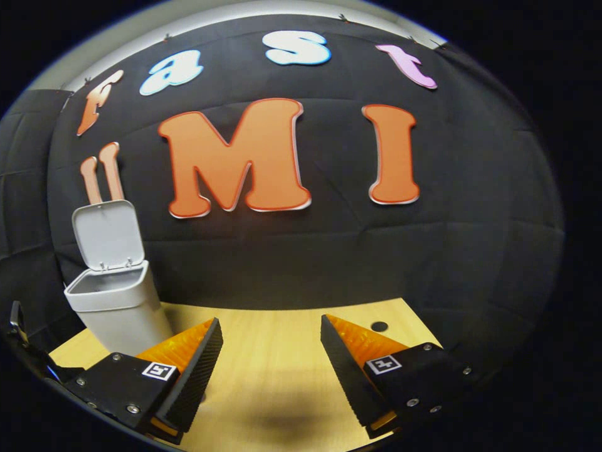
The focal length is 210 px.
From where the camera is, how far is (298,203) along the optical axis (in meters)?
0.49

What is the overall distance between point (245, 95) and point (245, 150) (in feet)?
0.61

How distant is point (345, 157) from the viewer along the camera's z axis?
1.546 ft

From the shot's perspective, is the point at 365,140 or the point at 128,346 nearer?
the point at 128,346

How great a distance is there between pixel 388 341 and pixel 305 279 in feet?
1.56

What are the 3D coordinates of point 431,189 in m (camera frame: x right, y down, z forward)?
(0.403, -0.123, 0.511)

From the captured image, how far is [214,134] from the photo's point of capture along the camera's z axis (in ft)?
1.36

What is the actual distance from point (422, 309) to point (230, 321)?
2.433 feet

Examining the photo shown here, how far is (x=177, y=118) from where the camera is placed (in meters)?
0.39

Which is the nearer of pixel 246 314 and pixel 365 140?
pixel 365 140

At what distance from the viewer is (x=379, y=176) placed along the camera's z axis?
1.609 ft

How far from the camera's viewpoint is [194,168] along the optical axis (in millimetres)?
434

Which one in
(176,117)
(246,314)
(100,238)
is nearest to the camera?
(100,238)

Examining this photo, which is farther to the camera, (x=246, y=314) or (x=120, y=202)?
(x=246, y=314)

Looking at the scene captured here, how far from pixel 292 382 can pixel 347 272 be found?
14.53 inches

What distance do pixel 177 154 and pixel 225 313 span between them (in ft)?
1.93

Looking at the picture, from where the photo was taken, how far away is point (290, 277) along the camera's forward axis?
0.56 m

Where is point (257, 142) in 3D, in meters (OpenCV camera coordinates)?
(-0.096, -0.228, 0.435)

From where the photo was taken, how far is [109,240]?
333 mm

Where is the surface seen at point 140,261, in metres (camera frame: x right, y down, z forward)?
(-0.412, 0.105, 0.391)

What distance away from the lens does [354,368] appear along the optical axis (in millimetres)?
74

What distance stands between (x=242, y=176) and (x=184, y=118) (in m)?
0.26

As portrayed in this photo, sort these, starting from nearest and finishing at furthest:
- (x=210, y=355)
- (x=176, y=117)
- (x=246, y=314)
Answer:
(x=210, y=355), (x=176, y=117), (x=246, y=314)
